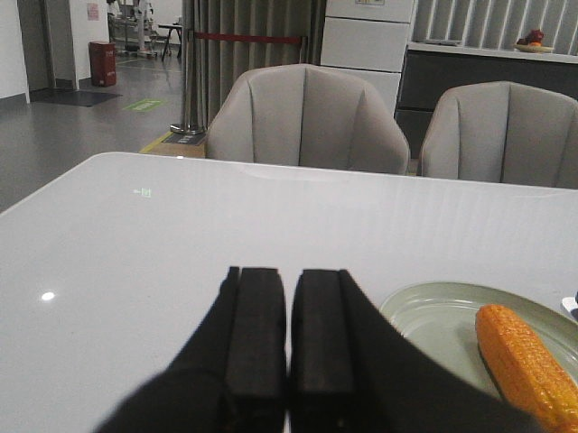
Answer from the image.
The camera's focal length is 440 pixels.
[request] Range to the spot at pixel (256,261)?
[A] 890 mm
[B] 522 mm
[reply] B
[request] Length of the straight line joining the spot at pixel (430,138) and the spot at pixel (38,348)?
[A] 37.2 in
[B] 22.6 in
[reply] A
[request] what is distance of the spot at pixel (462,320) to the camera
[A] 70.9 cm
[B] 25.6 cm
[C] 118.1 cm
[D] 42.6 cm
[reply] D
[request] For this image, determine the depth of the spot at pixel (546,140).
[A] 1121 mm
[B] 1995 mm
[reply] A
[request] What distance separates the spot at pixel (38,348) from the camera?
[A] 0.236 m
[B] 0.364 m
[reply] B
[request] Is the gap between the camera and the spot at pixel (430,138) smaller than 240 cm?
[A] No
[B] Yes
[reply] B
